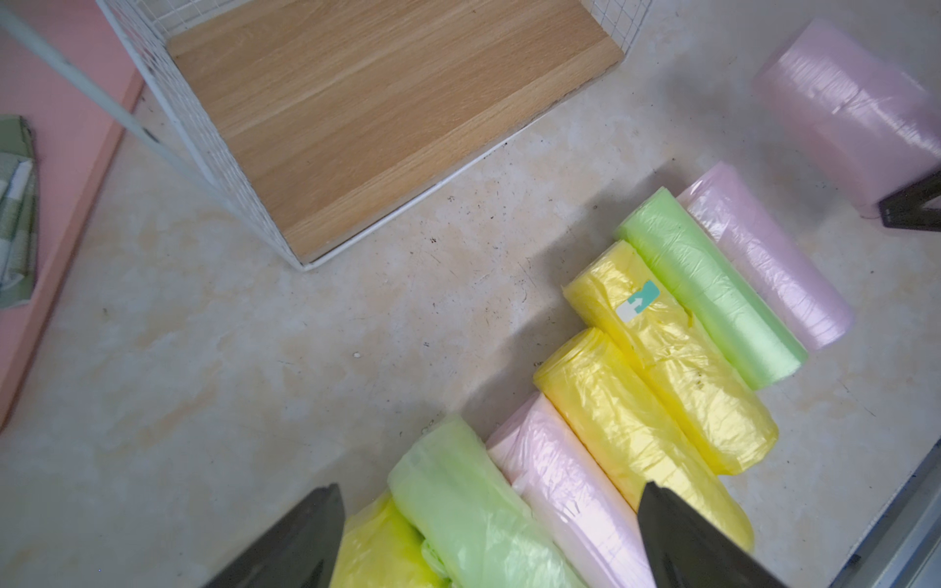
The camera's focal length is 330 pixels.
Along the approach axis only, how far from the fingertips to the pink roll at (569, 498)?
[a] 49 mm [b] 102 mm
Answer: [a] 49 mm
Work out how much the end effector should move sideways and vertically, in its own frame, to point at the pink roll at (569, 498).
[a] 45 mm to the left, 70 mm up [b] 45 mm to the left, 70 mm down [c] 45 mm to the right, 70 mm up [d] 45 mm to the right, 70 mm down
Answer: [d] 45 mm to the right, 70 mm down
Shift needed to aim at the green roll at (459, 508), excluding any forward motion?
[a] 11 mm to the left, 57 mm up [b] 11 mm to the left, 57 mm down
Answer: [b] 11 mm to the left, 57 mm down
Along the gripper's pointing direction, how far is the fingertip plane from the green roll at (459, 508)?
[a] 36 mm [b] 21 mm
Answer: [a] 36 mm
